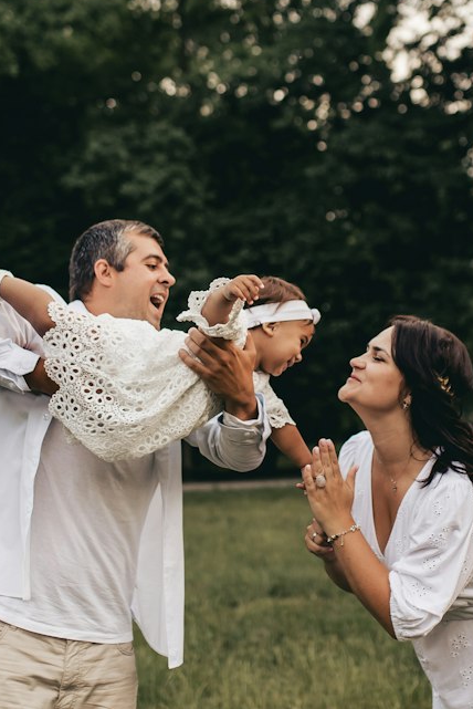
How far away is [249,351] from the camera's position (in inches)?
134

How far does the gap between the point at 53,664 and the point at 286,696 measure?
4.86 m

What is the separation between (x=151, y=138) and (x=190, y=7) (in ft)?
27.0

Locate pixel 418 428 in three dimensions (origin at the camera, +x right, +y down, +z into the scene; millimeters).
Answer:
(522, 212, 3823)

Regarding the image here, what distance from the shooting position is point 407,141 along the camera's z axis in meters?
29.3

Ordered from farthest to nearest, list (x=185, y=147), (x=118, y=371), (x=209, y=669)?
(x=185, y=147) → (x=209, y=669) → (x=118, y=371)

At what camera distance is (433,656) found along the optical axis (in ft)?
12.6

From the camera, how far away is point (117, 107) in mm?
34381

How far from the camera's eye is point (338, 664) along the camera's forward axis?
8.99m

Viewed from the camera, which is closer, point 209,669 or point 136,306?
point 136,306

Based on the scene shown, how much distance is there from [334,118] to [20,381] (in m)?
28.0

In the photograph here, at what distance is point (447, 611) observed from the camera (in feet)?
12.1

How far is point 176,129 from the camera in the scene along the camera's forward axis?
95.5 ft

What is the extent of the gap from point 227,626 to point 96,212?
2268cm

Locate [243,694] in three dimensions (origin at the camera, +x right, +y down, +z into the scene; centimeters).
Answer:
(5, 205, 824)

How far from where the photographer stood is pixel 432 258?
29.8 meters

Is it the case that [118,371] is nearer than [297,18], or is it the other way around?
[118,371]

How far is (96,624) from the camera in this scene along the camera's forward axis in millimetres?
3561

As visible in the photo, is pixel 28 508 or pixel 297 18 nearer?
pixel 28 508

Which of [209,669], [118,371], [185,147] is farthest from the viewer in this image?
[185,147]

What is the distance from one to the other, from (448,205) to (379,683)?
2247 cm

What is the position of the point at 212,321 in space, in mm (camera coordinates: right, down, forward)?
(-56, -80, 3180)

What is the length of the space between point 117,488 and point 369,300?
26629 mm
